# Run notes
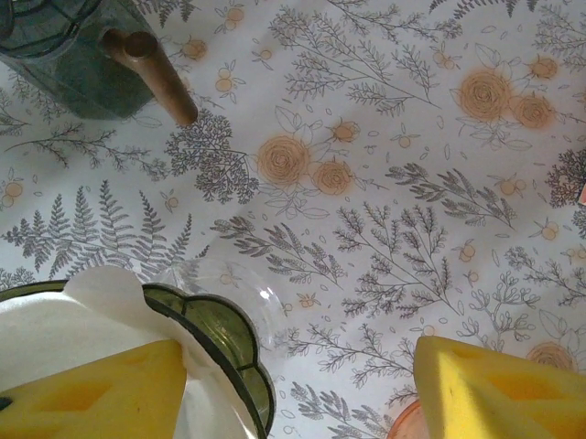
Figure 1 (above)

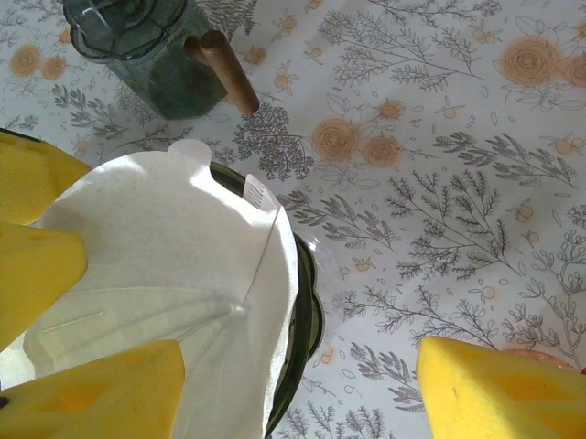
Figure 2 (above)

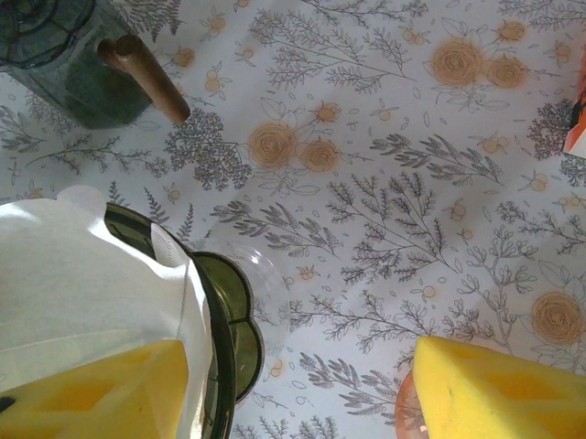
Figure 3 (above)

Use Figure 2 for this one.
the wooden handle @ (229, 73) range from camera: 10.3 in
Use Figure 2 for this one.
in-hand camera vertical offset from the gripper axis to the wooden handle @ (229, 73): up 2.3 in
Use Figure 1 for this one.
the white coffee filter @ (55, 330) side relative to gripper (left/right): left
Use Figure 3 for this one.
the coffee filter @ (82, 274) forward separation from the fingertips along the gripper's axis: 1.2 in
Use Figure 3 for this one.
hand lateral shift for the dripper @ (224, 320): left 0.8 in
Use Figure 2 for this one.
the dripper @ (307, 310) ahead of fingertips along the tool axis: 0.5 in
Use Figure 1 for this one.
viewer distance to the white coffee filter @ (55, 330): 3.6 in
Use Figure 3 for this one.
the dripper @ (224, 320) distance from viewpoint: 3.6 in
